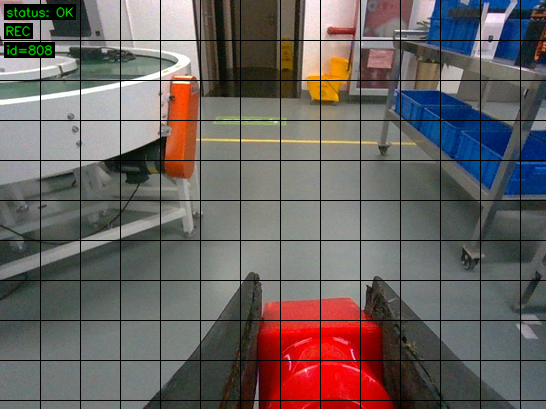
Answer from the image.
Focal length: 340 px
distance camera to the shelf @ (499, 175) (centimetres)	142.9
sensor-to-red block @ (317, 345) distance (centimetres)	8.2
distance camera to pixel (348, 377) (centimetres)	7.1
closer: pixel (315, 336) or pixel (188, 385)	pixel (188, 385)
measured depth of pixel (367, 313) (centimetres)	10.1
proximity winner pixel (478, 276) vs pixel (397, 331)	pixel (397, 331)
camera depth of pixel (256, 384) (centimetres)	8.8
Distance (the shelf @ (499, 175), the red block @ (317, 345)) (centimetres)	164.3
